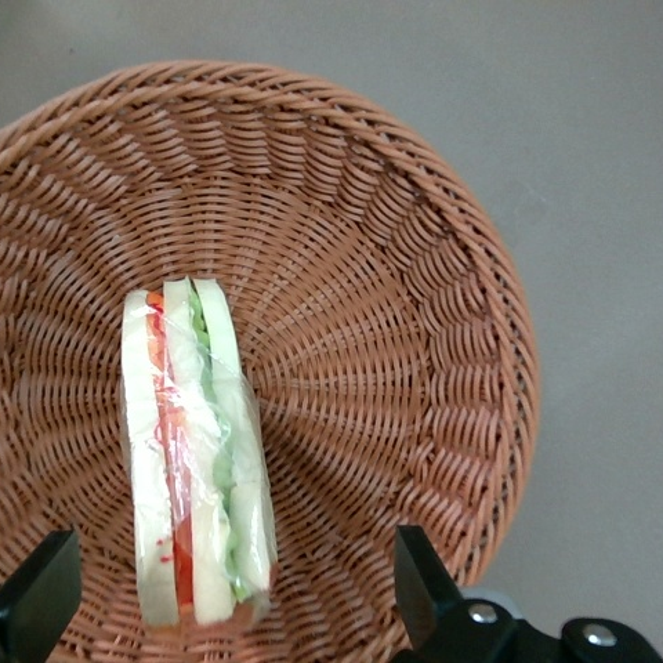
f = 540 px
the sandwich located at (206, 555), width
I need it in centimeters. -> 5.0 centimeters
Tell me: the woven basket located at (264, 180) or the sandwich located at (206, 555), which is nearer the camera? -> The sandwich
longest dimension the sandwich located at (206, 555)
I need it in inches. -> 5.2 inches
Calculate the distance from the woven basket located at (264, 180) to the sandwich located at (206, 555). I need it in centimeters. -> 18.1 centimeters
